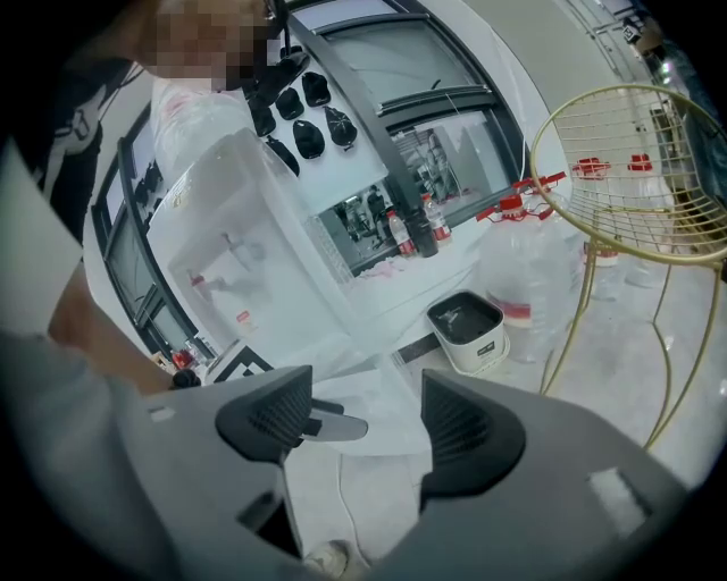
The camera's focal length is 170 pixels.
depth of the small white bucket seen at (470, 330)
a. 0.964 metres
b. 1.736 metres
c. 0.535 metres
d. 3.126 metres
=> c
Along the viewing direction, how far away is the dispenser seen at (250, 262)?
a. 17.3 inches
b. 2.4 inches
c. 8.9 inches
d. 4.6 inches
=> c
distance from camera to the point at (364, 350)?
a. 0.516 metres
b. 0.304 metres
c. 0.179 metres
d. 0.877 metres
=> b
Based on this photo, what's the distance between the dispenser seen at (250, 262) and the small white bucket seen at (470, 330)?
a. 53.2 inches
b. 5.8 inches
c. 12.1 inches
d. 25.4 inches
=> d
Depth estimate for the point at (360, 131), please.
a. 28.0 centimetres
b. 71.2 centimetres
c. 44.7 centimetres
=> b
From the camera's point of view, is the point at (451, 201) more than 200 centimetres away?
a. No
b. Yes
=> a
